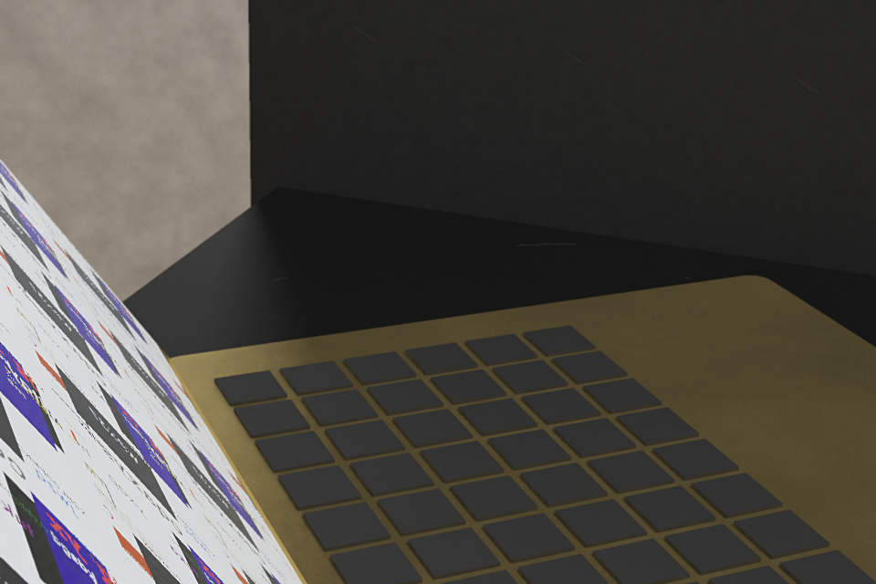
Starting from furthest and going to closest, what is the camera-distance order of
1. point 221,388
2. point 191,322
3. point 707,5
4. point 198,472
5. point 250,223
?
1. point 250,223
2. point 707,5
3. point 191,322
4. point 221,388
5. point 198,472

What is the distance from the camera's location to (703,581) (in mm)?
351

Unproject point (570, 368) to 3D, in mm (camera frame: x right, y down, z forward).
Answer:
(38, 22, 447)

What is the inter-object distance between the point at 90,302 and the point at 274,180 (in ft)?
0.908

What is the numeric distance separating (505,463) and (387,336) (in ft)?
0.266

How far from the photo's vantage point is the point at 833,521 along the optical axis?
1.235 ft

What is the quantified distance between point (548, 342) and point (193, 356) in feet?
0.340

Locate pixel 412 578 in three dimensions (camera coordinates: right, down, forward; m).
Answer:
(-0.006, 0.063, 0.346)

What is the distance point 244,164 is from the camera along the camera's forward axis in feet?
7.954

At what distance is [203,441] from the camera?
0.356 metres

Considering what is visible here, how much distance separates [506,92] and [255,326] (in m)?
0.141

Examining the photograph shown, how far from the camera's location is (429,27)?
576mm

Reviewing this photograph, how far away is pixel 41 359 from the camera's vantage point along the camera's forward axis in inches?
8.71

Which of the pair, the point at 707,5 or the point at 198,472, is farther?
the point at 707,5

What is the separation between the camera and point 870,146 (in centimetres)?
54.0

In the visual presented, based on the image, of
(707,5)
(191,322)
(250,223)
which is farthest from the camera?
(250,223)

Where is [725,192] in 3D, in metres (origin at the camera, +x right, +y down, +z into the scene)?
(0.103, -0.036, 0.562)

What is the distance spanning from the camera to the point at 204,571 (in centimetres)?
21.8

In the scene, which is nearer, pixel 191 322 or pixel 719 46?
pixel 191 322

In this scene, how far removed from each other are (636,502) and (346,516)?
0.070 m

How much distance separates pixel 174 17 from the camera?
7.660 ft

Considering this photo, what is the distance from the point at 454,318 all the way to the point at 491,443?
0.265ft

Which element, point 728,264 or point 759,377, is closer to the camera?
point 759,377
